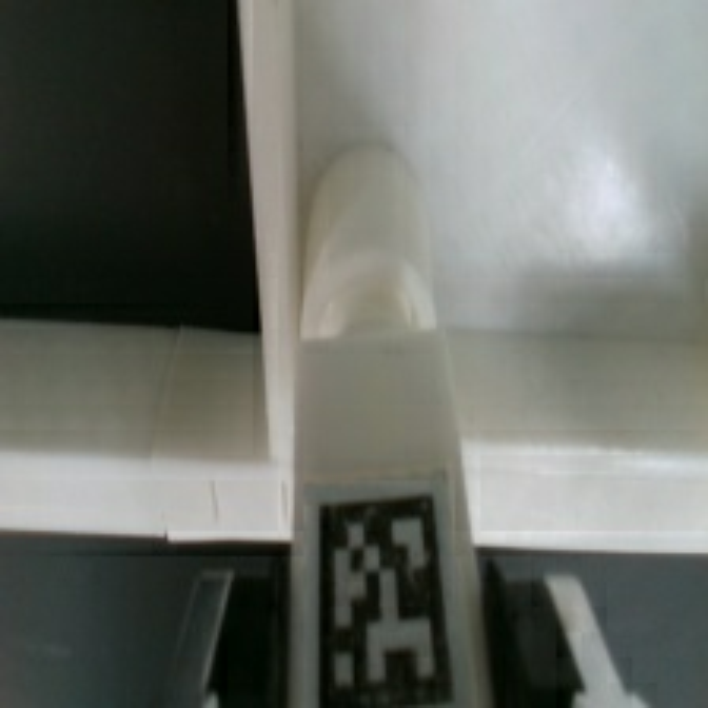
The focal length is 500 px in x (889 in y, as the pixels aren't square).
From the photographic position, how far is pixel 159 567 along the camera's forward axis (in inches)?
8.30

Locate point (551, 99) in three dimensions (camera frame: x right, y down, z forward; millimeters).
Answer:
(48, -35, 125)

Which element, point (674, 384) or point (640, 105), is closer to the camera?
point (640, 105)

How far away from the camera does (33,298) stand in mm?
153

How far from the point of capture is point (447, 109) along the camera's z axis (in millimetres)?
126

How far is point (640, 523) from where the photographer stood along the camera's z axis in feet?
0.487

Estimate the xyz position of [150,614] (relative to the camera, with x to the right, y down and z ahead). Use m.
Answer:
(-0.094, 0.067, 0.225)

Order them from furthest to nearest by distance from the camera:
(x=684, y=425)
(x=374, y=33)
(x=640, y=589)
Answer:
(x=640, y=589) → (x=684, y=425) → (x=374, y=33)

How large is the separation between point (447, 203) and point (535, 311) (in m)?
0.036

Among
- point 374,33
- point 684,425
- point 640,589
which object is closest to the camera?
point 374,33

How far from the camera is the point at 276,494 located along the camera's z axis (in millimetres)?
145

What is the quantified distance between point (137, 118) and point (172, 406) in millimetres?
47

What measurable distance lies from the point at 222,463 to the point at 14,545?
4.91 inches

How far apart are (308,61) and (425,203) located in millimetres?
37

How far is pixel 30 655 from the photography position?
239 millimetres

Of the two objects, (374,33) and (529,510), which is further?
(529,510)

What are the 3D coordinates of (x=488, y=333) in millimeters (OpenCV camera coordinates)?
(40, -3, 154)

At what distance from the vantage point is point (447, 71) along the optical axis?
4.80 inches

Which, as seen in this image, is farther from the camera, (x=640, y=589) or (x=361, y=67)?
(x=640, y=589)

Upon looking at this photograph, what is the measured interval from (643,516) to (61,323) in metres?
0.180

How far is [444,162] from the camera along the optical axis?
0.132 m

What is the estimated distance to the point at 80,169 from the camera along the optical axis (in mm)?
135

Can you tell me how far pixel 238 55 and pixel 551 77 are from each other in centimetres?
7.7
